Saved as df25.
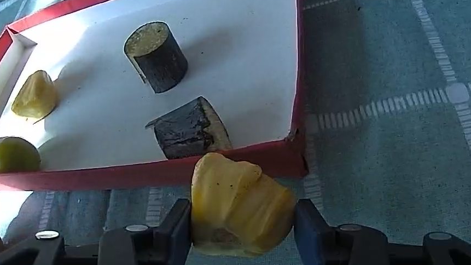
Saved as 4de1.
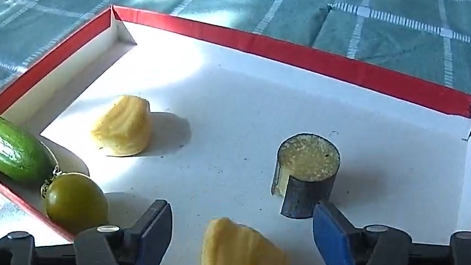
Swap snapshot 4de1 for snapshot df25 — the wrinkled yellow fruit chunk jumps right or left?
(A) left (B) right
(B) right

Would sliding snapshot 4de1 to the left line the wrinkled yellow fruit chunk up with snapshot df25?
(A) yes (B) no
(B) no

